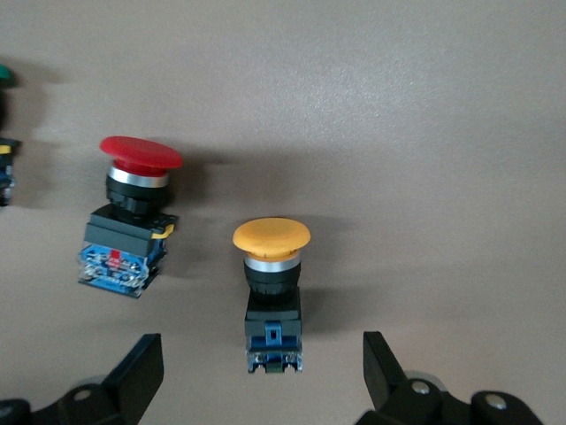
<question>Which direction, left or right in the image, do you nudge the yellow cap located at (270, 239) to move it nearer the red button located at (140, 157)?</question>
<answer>Left</answer>
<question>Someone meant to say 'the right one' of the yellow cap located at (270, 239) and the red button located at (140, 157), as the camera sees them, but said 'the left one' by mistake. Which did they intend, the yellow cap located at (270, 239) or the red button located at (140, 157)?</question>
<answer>The yellow cap</answer>
